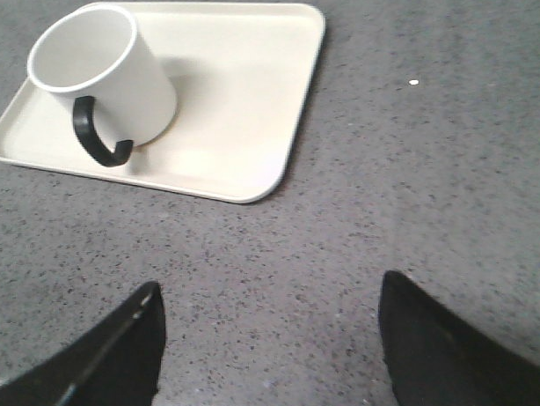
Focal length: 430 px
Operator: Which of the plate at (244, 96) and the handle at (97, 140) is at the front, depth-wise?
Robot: handle
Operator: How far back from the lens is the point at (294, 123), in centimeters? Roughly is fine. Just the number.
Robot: 35
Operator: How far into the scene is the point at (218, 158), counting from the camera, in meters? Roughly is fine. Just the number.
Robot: 0.37
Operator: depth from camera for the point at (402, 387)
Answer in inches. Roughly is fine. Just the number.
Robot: 4
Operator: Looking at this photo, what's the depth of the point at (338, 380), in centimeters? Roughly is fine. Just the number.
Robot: 27
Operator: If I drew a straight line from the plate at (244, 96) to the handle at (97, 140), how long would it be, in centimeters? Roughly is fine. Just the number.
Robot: 14
